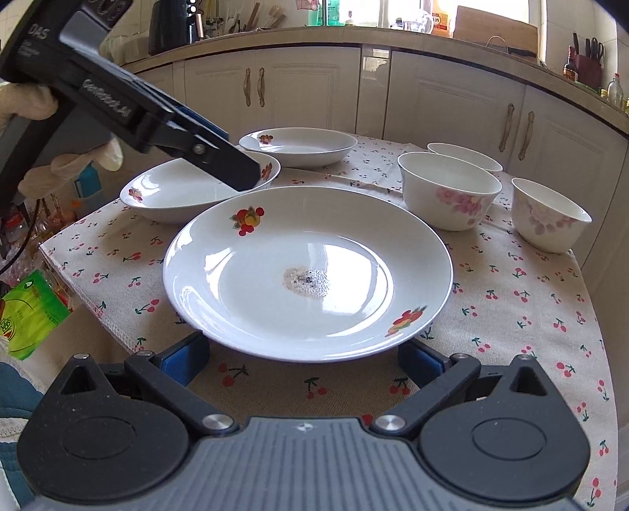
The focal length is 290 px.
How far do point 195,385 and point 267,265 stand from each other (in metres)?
0.089

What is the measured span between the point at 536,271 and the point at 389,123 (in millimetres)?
676

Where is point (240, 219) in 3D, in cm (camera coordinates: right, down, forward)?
(-4.8, -3.6, 20.8)

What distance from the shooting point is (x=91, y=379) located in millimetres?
64

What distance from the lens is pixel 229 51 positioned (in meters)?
0.803

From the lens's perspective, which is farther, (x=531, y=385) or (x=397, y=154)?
(x=397, y=154)

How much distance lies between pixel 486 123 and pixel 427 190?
62.0 centimetres

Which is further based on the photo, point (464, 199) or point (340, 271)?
point (464, 199)

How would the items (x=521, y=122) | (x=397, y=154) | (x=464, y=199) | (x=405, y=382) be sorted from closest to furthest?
(x=405, y=382)
(x=464, y=199)
(x=397, y=154)
(x=521, y=122)

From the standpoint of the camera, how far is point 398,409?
0.061 meters

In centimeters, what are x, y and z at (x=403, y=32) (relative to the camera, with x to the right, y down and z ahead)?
(24.8, -60.1, 52.6)

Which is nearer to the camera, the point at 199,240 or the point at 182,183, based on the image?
the point at 199,240

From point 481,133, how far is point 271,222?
726 mm

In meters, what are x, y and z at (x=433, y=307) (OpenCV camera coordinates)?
(0.061, 0.018, 0.131)

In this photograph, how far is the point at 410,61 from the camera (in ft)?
1.982

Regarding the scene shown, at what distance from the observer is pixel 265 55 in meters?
0.769

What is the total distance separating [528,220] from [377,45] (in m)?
0.684

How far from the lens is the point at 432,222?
25.5 centimetres

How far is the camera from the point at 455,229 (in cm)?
24.9

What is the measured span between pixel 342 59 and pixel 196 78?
0.612 metres

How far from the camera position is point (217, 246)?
19.0 cm

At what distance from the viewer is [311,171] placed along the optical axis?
36.6 cm

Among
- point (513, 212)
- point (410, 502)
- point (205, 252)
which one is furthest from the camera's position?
point (513, 212)
